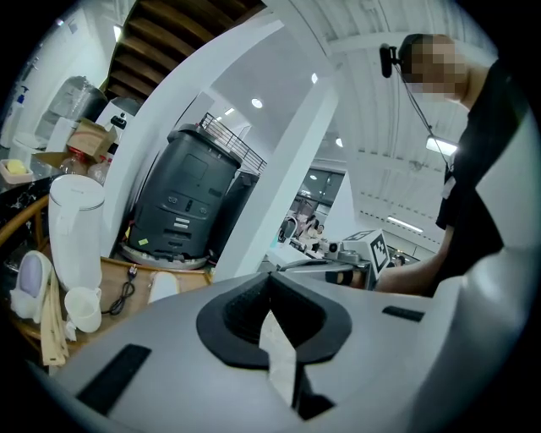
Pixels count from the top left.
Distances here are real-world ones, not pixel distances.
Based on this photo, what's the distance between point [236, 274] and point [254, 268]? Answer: 0.16 metres
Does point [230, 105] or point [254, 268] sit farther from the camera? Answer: point [230, 105]
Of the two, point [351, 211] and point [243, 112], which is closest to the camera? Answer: point [243, 112]
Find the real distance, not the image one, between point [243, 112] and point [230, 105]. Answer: 0.55 metres
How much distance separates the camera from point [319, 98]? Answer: 0.87 metres
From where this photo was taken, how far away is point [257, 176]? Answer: 1.24 metres
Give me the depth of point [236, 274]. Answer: 0.81 metres
